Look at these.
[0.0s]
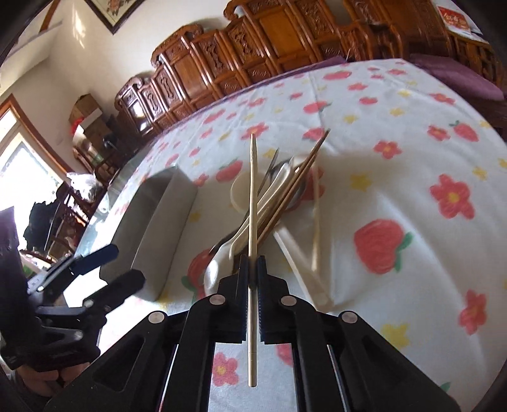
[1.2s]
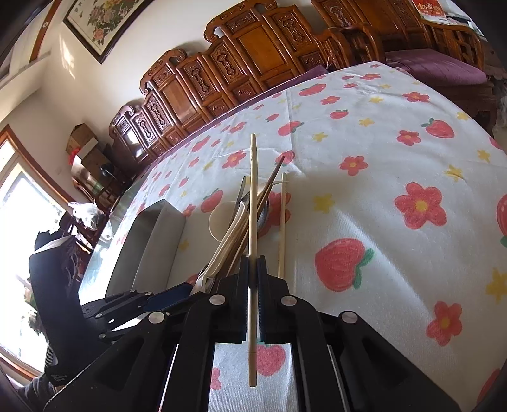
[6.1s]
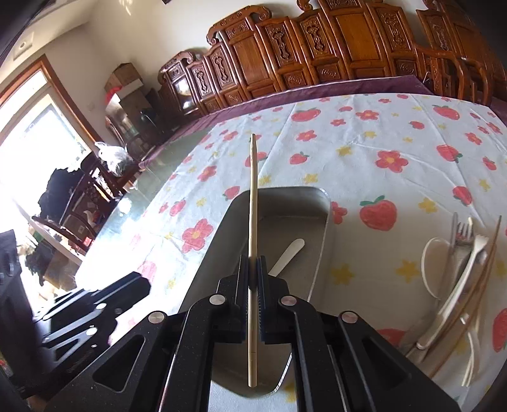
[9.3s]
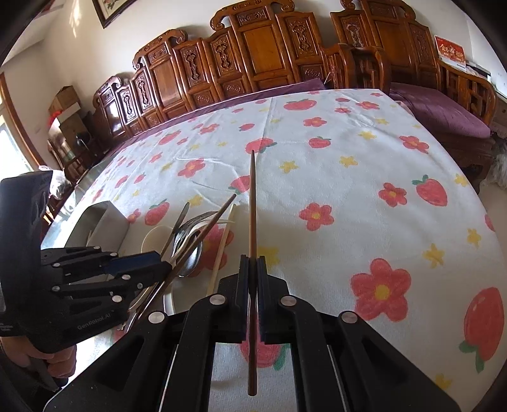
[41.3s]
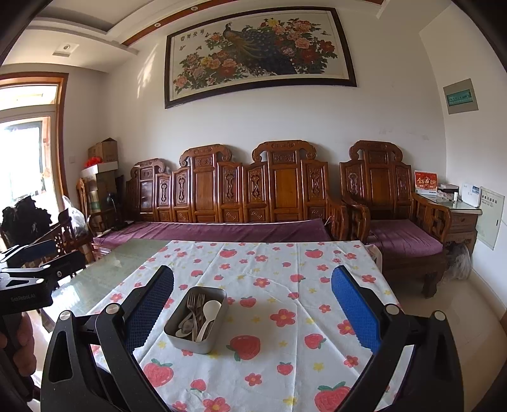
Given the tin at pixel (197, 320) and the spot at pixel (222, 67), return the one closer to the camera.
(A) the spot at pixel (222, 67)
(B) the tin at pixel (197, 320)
B
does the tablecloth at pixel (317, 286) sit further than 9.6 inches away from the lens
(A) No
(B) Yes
B
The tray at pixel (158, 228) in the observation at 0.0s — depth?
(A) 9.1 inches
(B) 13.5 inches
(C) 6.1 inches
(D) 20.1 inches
A
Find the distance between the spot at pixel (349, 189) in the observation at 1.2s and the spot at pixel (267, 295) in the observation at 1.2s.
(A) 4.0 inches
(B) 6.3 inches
B
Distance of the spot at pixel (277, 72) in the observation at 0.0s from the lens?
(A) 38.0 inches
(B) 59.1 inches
A
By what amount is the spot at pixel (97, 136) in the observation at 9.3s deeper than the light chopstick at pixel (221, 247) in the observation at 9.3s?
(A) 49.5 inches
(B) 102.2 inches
A
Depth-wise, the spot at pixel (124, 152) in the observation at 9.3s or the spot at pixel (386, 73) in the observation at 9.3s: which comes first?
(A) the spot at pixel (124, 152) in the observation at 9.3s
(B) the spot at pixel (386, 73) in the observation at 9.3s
B
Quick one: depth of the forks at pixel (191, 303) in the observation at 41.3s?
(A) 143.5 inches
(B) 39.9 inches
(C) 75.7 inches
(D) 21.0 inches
D
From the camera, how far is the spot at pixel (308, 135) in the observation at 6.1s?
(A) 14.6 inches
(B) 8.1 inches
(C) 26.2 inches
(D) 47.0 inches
A
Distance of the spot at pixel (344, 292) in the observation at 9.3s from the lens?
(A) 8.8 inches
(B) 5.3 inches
B
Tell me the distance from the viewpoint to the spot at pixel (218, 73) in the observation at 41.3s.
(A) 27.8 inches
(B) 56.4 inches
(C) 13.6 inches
B
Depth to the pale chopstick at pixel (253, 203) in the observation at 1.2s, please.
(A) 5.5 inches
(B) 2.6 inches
A
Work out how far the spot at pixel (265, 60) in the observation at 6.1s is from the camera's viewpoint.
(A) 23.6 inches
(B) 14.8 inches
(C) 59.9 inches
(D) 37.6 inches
D
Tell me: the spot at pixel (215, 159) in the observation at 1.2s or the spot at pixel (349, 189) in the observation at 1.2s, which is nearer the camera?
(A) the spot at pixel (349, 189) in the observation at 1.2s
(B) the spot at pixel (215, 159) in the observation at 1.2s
A
